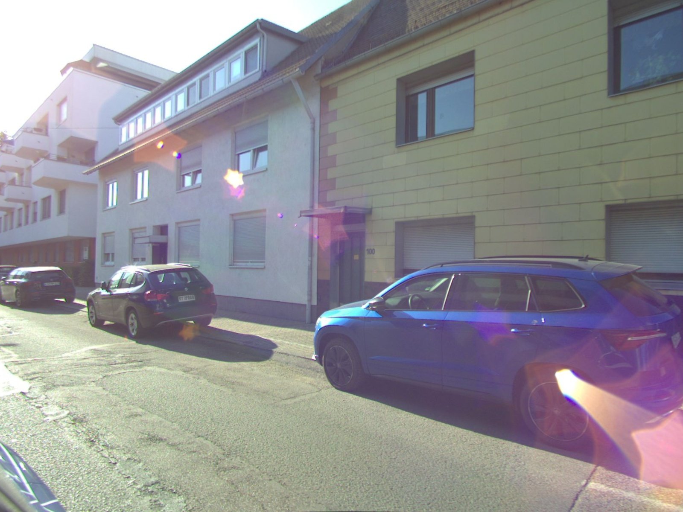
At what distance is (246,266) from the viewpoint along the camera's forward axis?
12868 mm

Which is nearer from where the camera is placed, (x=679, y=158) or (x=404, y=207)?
(x=679, y=158)

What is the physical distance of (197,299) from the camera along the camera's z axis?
31.4 ft

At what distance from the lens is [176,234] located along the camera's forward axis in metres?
16.1

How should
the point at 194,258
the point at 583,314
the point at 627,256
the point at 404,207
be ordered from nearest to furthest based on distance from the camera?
the point at 583,314, the point at 627,256, the point at 404,207, the point at 194,258

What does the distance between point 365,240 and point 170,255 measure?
987 cm

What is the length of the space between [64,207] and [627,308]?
3272 centimetres

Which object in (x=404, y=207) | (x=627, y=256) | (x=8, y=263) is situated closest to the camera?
(x=627, y=256)

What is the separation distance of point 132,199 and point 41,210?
1740 centimetres

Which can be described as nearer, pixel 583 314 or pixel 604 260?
pixel 583 314

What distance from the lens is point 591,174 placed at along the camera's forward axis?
6.32 metres

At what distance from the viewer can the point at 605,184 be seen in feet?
20.2

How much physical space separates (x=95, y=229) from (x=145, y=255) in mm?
6965

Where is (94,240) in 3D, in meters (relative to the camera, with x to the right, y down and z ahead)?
(-15.59, -1.00, 27.38)

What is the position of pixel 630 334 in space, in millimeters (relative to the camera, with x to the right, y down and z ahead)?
(2333, 618, 3379)

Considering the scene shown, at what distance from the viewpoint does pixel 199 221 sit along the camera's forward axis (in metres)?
14.8

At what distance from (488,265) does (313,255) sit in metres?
4.61

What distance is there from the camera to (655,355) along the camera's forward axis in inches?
127

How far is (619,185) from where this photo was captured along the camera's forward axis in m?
6.03

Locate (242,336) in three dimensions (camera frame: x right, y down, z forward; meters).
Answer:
(-2.55, 2.03, 11.09)

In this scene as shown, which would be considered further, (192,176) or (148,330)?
(192,176)

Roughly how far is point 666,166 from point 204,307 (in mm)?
8913

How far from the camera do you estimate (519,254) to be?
704 centimetres
